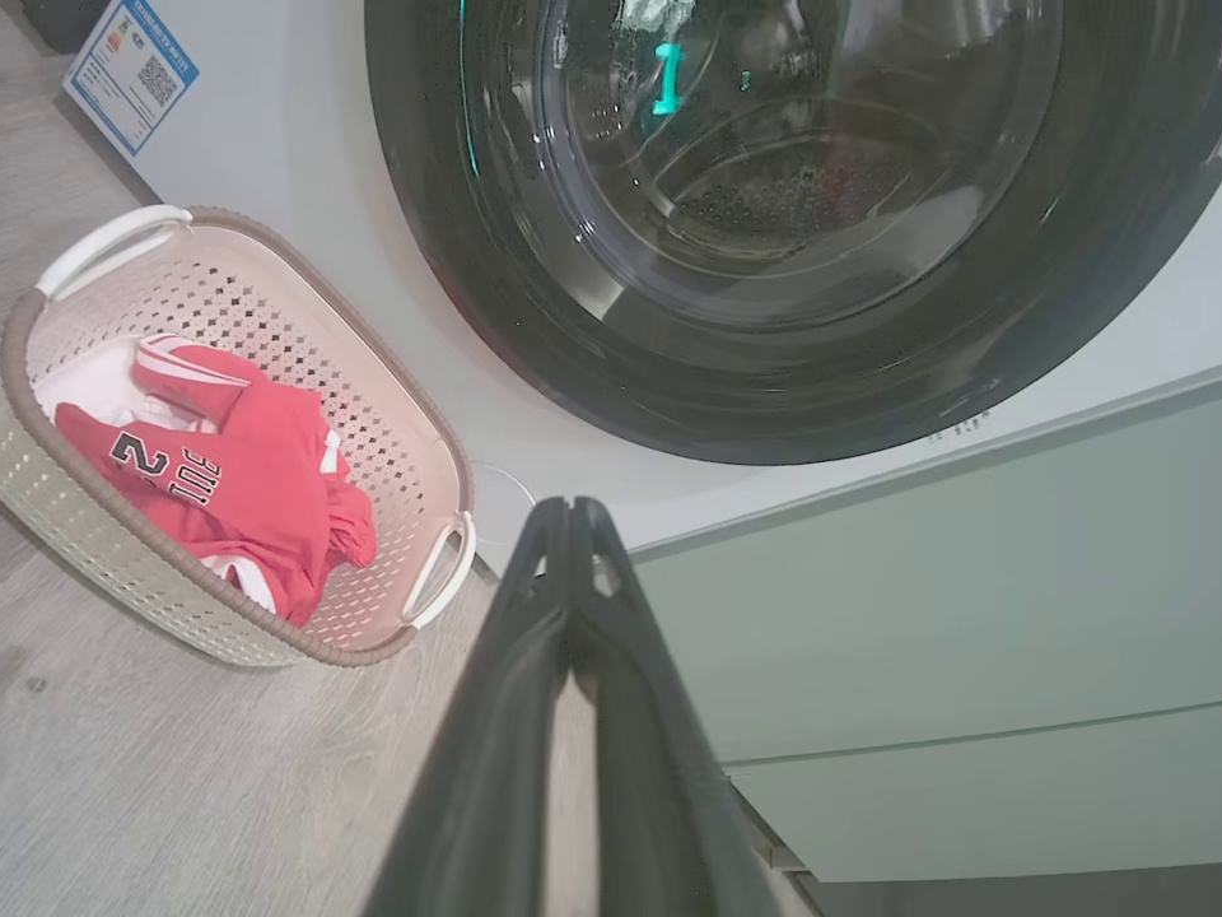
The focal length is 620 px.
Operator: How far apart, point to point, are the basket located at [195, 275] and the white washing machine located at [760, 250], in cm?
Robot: Roughly 43.0 centimeters.
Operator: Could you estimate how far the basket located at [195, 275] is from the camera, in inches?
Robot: The basket located at [195, 275] sits about 18.3 inches away.
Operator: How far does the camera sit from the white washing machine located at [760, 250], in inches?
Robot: 18.6 inches, roughly.
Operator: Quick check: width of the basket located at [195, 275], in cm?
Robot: Somewhere near 29.9 centimeters.
